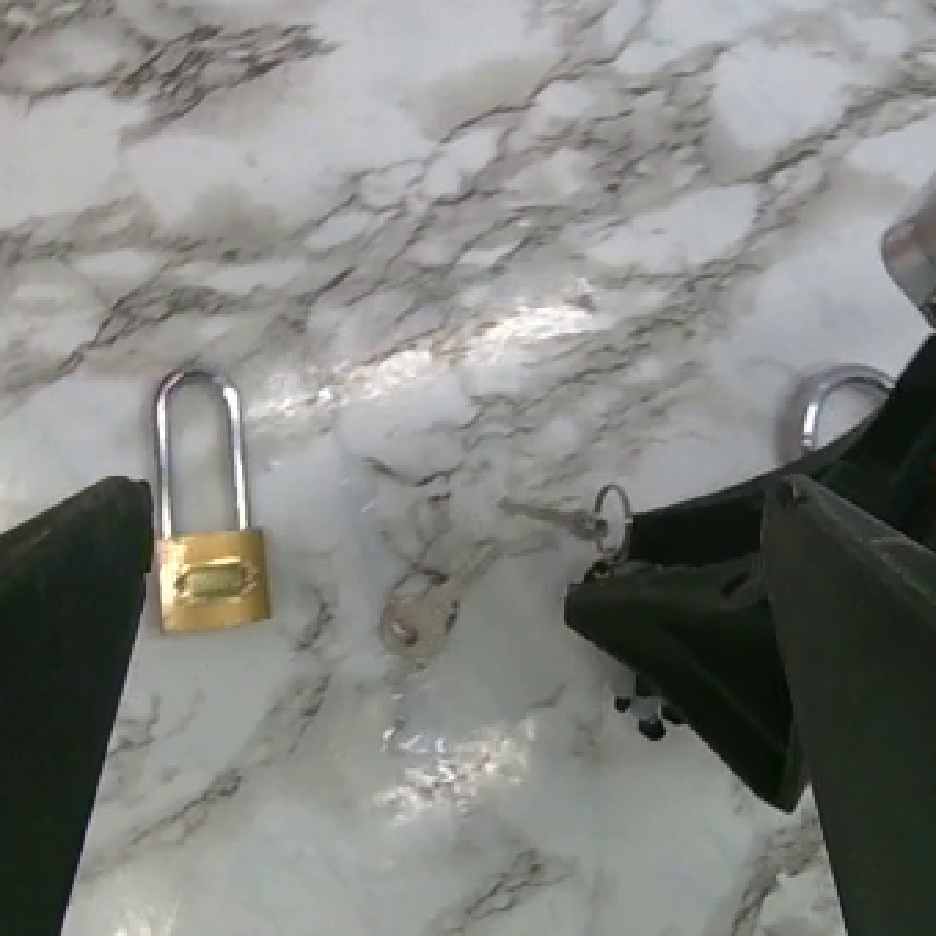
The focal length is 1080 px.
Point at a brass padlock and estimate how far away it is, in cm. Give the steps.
Position in the image: (207, 573)
Endpoints: (188, 367), (217, 630)
Apparent size = √((217 - 188)² + (630 - 367)²) = 265 px
Real size ≈ 7.5 cm
Depth = focal length × real size / apparent size = 1080 × 7.5 / 265 = 30.6 cm
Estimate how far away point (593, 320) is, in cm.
36.4
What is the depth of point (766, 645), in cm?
24.6
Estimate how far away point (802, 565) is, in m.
0.132
